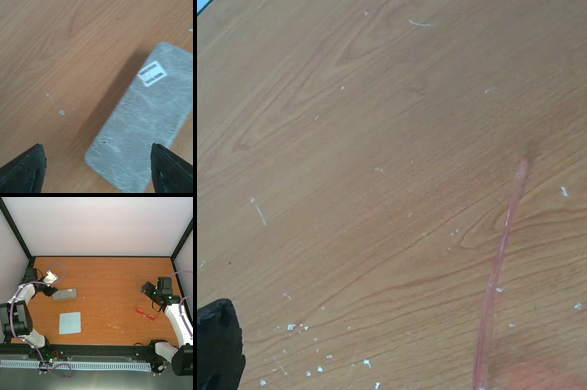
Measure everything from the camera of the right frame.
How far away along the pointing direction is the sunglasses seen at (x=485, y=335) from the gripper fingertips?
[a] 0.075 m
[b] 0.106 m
b
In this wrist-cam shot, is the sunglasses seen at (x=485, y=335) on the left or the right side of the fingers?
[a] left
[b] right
b
